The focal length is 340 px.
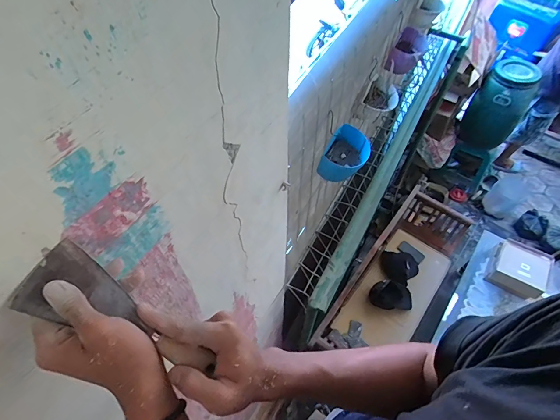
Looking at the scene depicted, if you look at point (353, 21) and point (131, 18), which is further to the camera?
point (353, 21)

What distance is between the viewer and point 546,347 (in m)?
0.243

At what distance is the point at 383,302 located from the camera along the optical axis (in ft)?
6.865

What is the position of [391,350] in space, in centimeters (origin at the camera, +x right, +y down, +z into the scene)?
(14.9, 18.7, 45.6)

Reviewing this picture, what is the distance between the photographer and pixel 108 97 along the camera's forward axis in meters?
0.285

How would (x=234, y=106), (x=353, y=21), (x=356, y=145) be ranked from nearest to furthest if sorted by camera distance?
(x=234, y=106), (x=353, y=21), (x=356, y=145)

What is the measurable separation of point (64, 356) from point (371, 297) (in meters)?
2.015

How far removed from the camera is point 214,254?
23.90 inches

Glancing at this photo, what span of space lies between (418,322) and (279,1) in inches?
81.22

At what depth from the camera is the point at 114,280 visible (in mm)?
329

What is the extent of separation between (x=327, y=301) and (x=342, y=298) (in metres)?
0.870

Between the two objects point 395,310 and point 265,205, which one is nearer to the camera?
point 265,205

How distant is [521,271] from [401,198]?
3.087 feet

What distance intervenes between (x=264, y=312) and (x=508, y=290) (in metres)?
1.850

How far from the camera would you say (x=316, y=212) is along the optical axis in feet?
4.957

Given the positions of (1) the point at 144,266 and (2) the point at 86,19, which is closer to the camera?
(2) the point at 86,19

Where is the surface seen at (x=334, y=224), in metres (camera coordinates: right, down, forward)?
(0.237, 0.061, 1.466)

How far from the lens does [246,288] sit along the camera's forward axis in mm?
870

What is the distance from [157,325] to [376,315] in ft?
6.370

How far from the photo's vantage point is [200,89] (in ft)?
1.255

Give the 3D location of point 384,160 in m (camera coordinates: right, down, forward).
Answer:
(0.534, -0.253, 1.736)

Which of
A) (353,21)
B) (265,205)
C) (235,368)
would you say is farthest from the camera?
(353,21)

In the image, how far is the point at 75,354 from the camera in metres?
0.289
